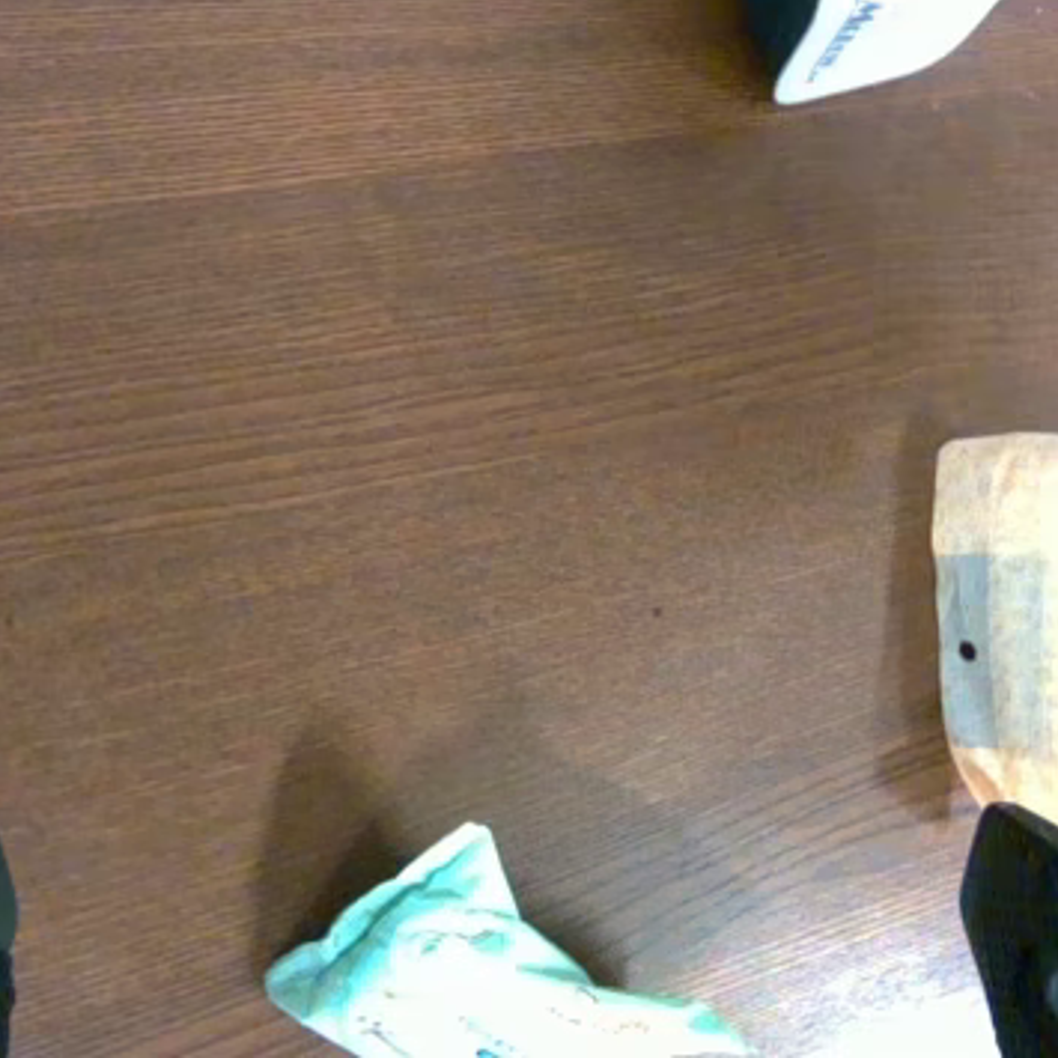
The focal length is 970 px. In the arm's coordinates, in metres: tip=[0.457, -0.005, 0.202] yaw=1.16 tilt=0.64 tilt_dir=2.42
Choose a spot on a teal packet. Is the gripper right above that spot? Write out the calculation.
Teal packet: at (436, 979)
Spot straight below the gripper: (338, 730)
Offset right in the image ≈ 0.026 m
Offset up in the image ≈ -0.064 m
Image right, in the arm's axes = (cos(yaw), sin(yaw)) = (cos(1.16), sin(1.16)) = (0.399, 0.917)
Image up, in the arm's axes = (-sin(yaw), cos(yaw)) = (-0.917, 0.399)
Move = offset right * image right + offset up * image up = 0.026 * (0.399, 0.917) + (-0.064) * (-0.917, 0.399) = (0.069, -0.002) m
Goal = tip + move = (0.457, -0.005) + (0.069, -0.002) = (0.526, -0.007) m
Length of the move = sqrt(0.069^2 + (-0.002)^2) = 0.069 m
Lined up (within 0.02 m)? 0.069 >= 0.02, so no
